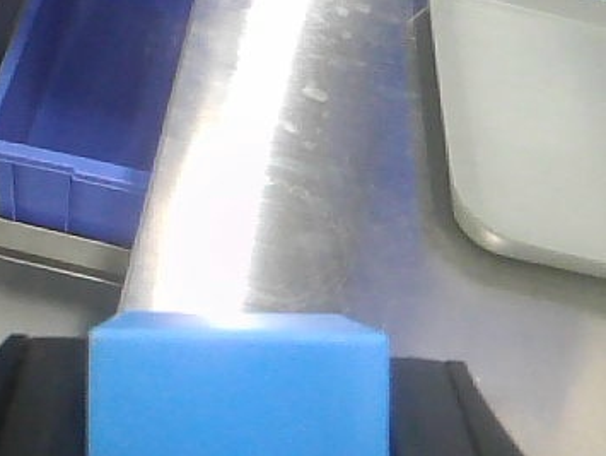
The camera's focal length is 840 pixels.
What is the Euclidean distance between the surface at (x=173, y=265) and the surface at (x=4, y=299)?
939 mm
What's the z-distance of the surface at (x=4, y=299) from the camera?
1193 mm
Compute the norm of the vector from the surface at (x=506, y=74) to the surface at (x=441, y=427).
401 mm
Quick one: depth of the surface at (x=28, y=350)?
108 mm
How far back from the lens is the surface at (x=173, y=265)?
340 mm
